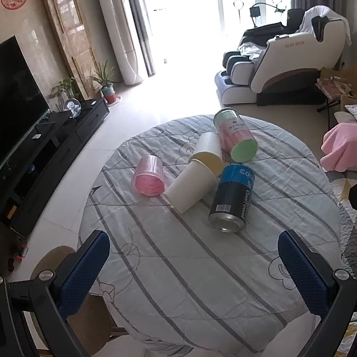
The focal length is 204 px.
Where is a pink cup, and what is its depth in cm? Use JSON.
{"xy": [149, 177], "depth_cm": 39.5}
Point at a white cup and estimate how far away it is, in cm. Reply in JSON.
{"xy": [189, 187], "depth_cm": 36.8}
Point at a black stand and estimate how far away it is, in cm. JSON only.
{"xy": [56, 144], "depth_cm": 144.3}
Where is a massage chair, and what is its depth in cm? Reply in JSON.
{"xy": [290, 58], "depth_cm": 137.8}
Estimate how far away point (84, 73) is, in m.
1.891
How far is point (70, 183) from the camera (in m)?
1.498
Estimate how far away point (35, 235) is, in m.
1.190
